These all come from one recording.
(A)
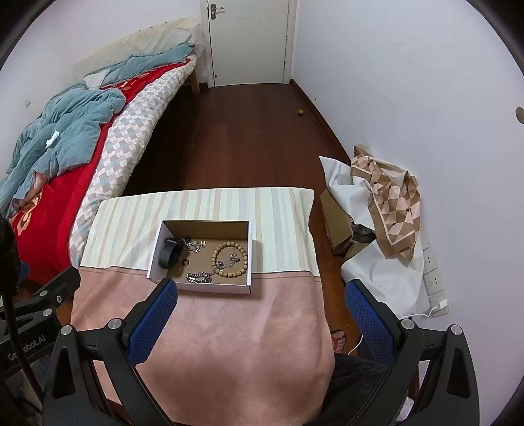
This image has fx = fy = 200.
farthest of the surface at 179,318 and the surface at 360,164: the surface at 360,164
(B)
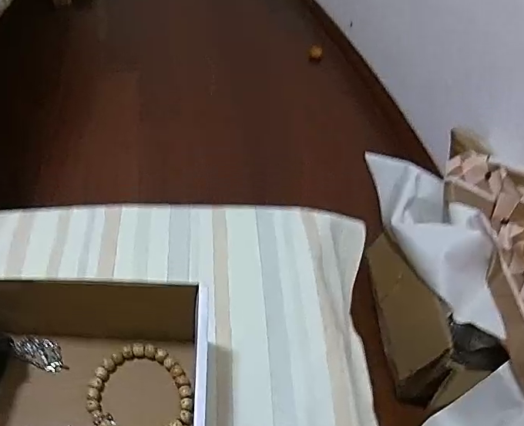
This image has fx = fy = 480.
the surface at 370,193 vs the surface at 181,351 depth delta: 86.5 centimetres
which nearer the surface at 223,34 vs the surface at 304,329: the surface at 304,329
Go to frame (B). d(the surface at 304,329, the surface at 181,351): 9.9 centimetres
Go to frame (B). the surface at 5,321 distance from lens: 30.9 centimetres
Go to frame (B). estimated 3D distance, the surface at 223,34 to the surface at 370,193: 93.6 centimetres
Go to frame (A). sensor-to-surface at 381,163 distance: 75.2 centimetres
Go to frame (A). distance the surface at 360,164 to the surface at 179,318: 89.1 centimetres
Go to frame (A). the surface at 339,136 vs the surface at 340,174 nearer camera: the surface at 340,174
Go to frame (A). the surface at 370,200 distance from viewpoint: 77.8 centimetres
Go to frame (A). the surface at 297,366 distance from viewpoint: 29.2 centimetres
